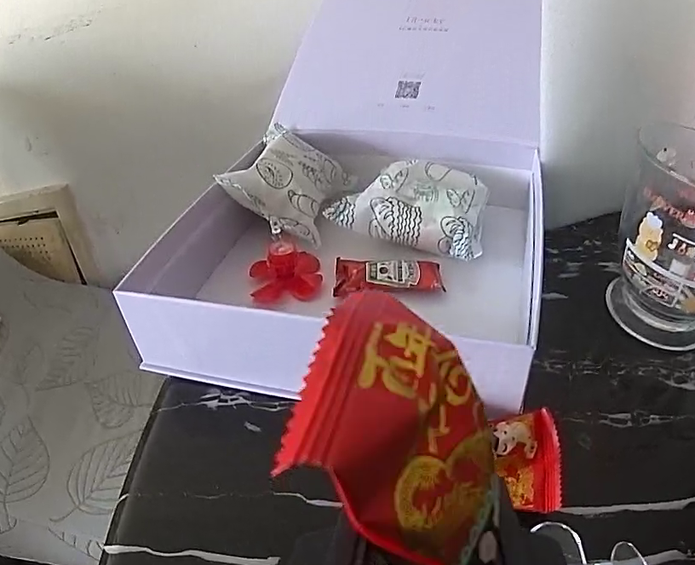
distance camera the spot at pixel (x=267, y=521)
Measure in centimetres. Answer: ~22.0 centimetres
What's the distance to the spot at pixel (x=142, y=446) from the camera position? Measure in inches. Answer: ~10.4 inches
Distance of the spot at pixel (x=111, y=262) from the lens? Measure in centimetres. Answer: ~89.9 centimetres
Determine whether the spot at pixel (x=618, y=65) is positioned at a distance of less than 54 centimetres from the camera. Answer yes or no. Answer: Yes
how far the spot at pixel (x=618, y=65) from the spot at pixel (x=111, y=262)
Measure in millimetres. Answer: ~861 millimetres
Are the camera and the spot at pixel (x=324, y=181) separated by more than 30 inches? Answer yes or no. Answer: No
